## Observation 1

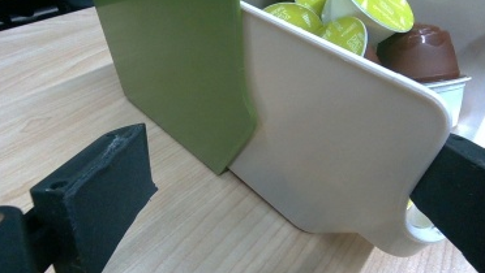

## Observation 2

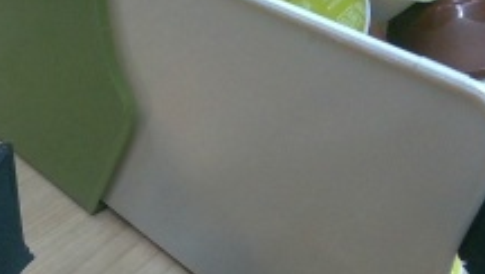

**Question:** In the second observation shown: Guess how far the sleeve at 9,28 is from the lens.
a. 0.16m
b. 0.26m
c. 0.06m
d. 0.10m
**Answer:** a

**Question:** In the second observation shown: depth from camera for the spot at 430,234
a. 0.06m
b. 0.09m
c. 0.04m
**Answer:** b

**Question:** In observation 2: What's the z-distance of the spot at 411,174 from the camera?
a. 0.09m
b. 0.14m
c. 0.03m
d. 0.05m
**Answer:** a

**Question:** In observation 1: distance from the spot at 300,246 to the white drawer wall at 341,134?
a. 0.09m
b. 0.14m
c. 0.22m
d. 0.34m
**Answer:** a

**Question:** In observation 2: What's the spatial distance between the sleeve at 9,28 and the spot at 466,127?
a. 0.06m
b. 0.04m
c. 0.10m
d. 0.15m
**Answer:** d

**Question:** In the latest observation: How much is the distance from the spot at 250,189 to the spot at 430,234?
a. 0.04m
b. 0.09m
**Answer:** a

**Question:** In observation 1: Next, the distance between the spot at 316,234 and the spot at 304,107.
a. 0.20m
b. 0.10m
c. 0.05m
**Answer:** b

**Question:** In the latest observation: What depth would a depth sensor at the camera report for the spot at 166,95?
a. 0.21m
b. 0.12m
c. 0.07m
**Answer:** b

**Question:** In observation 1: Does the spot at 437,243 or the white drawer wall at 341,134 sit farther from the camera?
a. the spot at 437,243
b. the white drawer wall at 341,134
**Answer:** a

